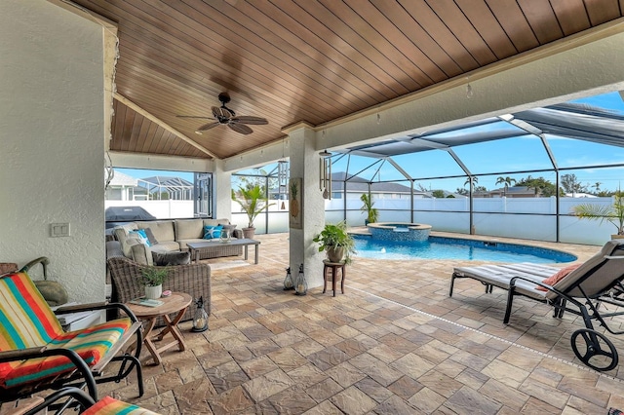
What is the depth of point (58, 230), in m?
2.52
